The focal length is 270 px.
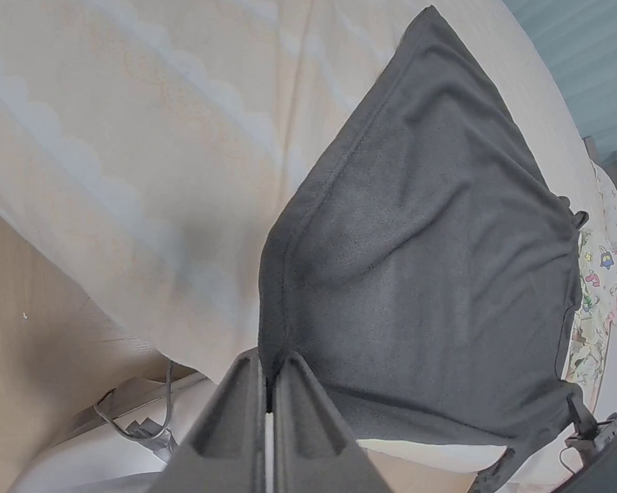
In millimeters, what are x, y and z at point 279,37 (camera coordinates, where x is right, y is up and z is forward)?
(-15, 138, 145)

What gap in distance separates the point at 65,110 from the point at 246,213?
10.4 cm

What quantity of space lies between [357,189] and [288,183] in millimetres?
43

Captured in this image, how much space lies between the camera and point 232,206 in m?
0.125

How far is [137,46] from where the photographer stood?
0.100 m

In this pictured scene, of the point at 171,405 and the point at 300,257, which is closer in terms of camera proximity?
the point at 300,257

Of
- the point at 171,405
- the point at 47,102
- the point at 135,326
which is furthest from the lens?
the point at 171,405

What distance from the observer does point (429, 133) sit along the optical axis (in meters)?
0.197

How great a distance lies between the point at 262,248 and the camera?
131 mm

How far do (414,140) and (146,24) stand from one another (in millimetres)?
194

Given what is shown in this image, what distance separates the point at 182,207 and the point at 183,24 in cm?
11.4

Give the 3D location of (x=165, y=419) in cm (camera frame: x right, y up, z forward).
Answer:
(-15.6, -20.5, 25.4)

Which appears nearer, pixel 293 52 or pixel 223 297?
pixel 223 297

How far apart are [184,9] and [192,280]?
162 mm

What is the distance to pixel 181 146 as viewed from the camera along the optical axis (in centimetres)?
11.3

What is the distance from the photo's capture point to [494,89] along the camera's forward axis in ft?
0.911

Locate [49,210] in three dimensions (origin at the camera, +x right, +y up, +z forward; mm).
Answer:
(-118, 14, 87)

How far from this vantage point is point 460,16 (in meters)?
0.318

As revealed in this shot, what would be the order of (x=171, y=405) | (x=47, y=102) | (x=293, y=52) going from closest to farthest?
(x=47, y=102)
(x=293, y=52)
(x=171, y=405)

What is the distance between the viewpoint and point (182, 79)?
0.113 meters

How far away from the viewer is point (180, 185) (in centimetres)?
11.2

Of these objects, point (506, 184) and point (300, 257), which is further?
point (506, 184)

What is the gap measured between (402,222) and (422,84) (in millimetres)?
127
